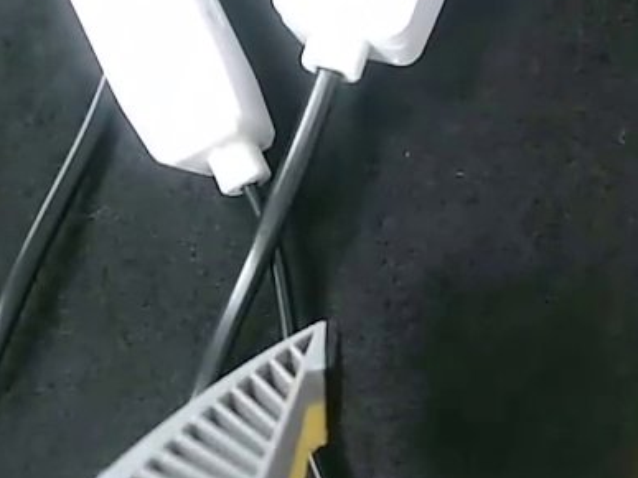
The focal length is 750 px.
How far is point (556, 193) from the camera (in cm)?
14.4
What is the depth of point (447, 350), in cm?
14.4
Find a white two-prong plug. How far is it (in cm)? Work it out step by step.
Position in the image: (162, 38)
Endpoints: (108, 77), (227, 19)
Size in the image = √((227 − 108)² + (77 − 19)²) = 132 px
Actual size ≈ 2.6 cm
Distance = focal length × actual size ÷ size in the image = 750 × 2.6 ÷ 132 = 14.8 cm
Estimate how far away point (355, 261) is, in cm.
15.1
